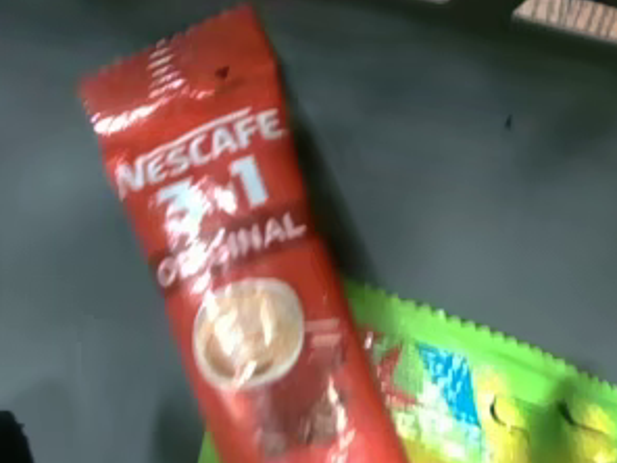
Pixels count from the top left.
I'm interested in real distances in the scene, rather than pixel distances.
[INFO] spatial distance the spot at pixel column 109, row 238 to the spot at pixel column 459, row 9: 74 mm
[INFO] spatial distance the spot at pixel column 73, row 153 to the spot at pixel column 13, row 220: 16 mm
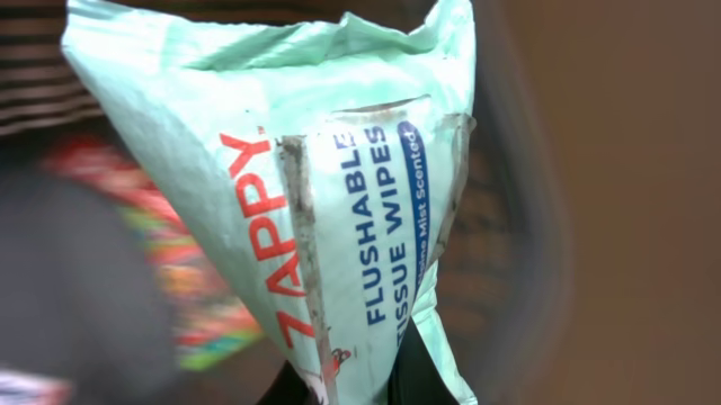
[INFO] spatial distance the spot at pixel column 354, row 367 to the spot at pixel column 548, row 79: 470 mm
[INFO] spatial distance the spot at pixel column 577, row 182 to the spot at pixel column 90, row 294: 523 mm
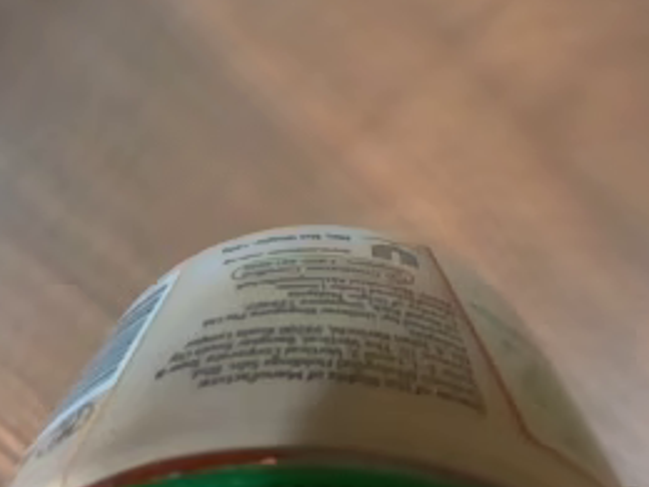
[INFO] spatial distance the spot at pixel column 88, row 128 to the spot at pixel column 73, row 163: 12 mm
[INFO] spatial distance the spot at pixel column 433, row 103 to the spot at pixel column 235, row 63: 64 mm
